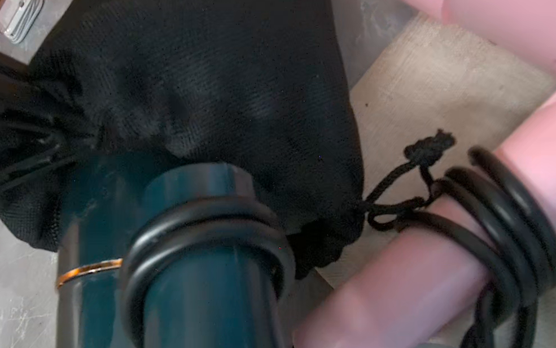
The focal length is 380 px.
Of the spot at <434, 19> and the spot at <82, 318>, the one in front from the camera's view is the spot at <82, 318>.
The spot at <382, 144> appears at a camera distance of 0.194 metres.
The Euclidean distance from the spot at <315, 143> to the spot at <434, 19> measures 0.108 metres.
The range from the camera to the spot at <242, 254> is 0.083 metres.
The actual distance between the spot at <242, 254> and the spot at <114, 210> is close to 0.056 metres.
